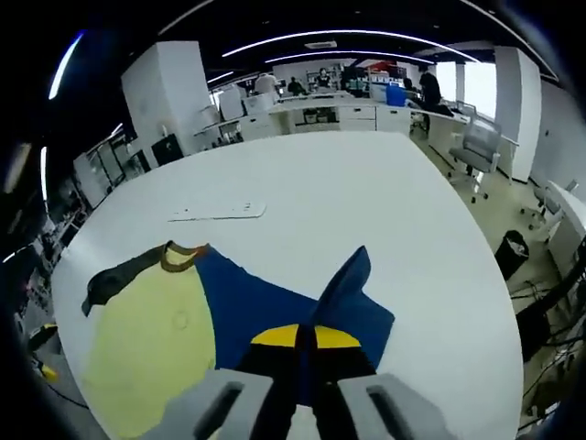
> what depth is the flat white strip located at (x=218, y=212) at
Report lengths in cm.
42.1 cm
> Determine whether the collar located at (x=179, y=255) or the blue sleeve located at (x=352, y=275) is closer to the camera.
The blue sleeve
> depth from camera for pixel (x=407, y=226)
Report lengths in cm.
29.9 cm
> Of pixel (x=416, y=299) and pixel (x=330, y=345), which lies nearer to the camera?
Pixel (x=330, y=345)
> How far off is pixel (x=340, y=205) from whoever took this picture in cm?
36.7 cm
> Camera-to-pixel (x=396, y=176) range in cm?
42.2 cm
